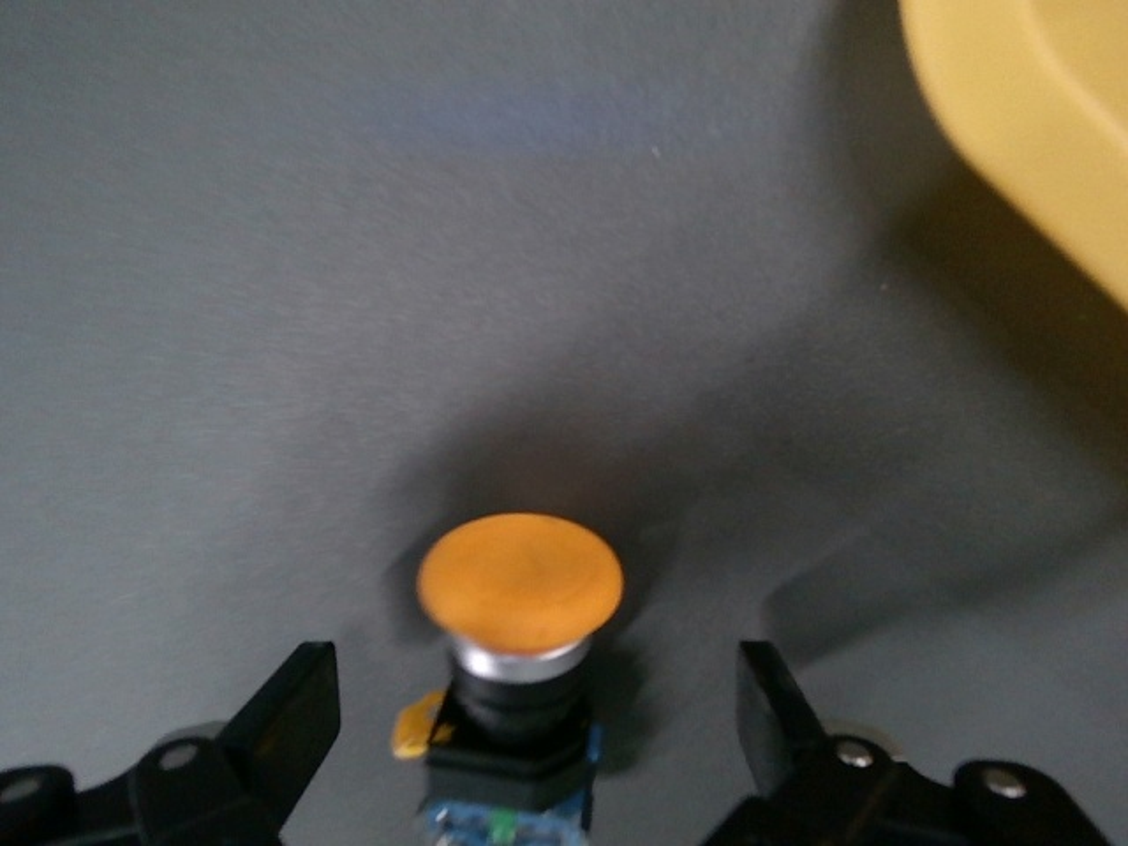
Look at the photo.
- If a hook dragged the yellow tray seen at <1024, 78> horizontally until it lined up with the picture's centre, would it move right or left?
- left
- After a quarter turn to the right, which edge would the yellow tray seen at <1024, 78> be closer to, the top or bottom?
- bottom
